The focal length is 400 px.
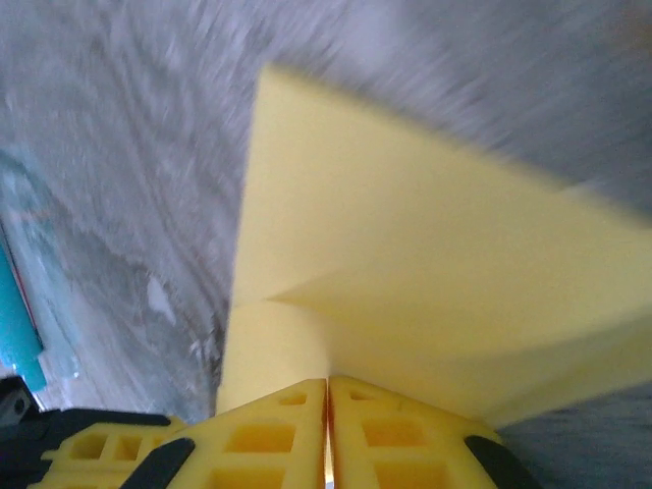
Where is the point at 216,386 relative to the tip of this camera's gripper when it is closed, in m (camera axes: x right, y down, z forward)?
(-0.040, 0.015, 0.047)

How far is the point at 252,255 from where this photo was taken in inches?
4.08

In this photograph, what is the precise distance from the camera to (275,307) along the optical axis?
0.103 m

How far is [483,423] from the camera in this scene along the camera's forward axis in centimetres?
6.9

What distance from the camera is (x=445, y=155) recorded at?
0.061 m

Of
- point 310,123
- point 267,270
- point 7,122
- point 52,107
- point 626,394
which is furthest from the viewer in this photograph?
point 7,122

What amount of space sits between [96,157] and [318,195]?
0.409ft

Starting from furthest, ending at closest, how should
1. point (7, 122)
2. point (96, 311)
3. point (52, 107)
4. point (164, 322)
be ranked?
point (7, 122) > point (96, 311) > point (52, 107) > point (164, 322)

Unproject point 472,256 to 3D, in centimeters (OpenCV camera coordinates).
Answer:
(2.3, 0.2, 6.3)

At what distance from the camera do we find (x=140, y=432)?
0.143m

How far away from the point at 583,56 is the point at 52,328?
0.398 metres

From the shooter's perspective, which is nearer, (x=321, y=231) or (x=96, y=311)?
(x=321, y=231)

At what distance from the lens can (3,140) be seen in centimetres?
27.0

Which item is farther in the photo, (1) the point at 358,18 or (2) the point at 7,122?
(2) the point at 7,122

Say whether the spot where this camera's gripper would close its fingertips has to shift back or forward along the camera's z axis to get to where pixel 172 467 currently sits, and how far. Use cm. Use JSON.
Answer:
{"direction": "back", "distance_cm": 3.7}

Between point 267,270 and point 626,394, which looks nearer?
point 626,394

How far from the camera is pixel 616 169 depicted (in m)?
0.047

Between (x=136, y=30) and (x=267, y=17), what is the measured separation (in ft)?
0.191

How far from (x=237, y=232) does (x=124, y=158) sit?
0.068m

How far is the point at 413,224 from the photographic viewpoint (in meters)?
0.069

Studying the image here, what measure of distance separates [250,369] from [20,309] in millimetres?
369

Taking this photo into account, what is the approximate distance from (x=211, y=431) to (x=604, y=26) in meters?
0.079

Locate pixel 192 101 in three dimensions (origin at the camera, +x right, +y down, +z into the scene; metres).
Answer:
(-0.036, -0.038, 0.104)

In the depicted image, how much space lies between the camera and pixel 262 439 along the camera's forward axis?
0.072 meters

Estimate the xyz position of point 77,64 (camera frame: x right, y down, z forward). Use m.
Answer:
(-0.095, -0.068, 0.149)

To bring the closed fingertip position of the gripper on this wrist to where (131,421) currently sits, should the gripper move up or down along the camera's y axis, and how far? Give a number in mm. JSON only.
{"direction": "down", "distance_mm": 30}

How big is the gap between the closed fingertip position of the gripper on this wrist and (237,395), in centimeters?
5.0
